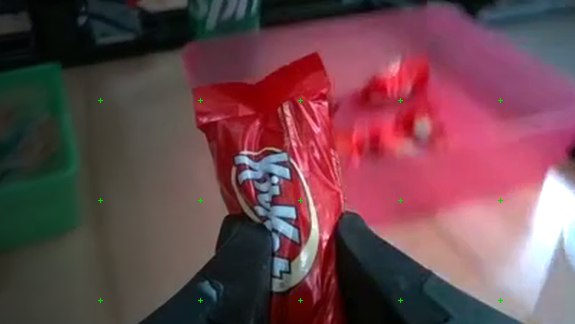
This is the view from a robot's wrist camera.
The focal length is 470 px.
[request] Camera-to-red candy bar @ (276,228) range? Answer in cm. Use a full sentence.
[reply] The red candy bar @ (276,228) is at a depth of 9.2 cm.
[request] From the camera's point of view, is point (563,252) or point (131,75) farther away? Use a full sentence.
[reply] Checking point (131,75) against point (563,252), the farther from the camera turns out to be point (131,75).
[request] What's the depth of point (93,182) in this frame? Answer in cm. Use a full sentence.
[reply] Point (93,182) appears at a camera distance of 34.6 cm.
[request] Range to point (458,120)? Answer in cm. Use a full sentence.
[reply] Point (458,120) lies at roughly 40.9 cm from the camera.
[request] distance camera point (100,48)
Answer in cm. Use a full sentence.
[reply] The distance between the camera and point (100,48) comes out to 48.4 cm.
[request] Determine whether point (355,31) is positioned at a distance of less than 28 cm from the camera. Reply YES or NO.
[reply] NO
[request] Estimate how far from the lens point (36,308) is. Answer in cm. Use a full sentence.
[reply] From the lens, point (36,308) is about 26.0 cm away.
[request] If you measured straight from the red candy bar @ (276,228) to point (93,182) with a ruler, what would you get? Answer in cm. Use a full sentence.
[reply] The distance from the red candy bar @ (276,228) to point (93,182) is 29.2 cm.
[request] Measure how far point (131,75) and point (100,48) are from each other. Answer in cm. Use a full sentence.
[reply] The Euclidean distance from point (131,75) to point (100,48) measures 5.0 cm.
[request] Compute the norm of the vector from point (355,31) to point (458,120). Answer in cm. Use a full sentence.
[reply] From point (355,31) to point (458,120) it is 11.9 cm.
